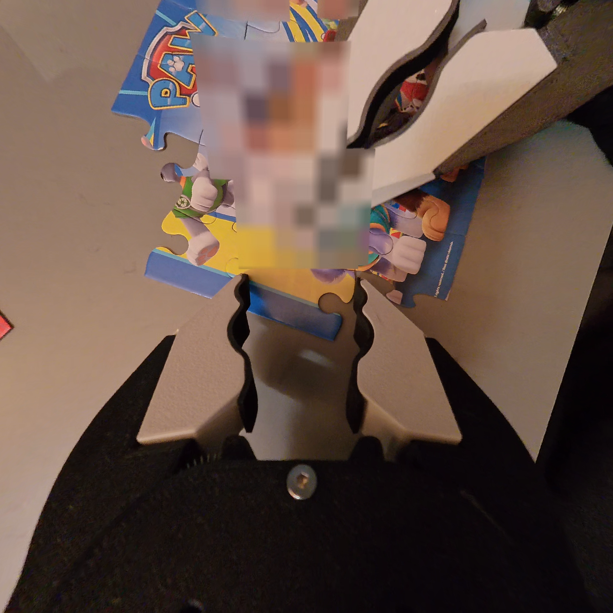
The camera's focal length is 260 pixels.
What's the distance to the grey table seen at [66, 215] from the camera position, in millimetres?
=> The depth is 154 millimetres.
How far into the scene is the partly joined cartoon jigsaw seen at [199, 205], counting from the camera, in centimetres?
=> Its depth is about 15.7 centimetres.
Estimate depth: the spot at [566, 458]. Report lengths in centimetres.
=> Around 17.3 centimetres.
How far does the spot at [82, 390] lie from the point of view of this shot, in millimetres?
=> About 145 millimetres from the camera.
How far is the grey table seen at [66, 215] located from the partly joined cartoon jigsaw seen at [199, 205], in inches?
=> Estimated: 3.1 inches.
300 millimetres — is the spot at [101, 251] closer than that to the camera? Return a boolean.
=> true
